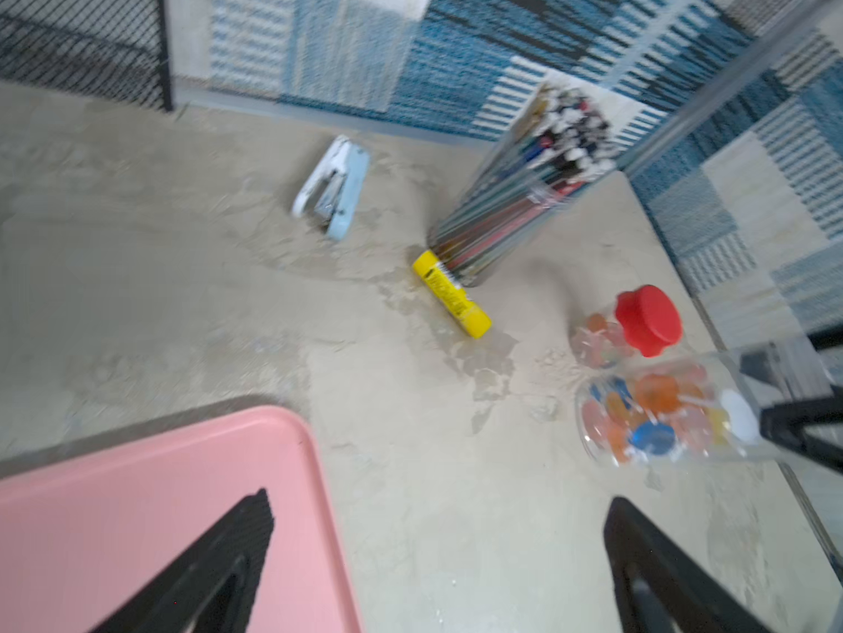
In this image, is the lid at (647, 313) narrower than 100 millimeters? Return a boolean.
true

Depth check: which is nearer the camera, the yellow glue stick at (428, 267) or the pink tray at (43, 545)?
the pink tray

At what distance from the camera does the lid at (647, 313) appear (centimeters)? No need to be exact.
~38 centimeters

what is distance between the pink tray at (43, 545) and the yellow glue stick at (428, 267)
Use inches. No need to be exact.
~12 inches

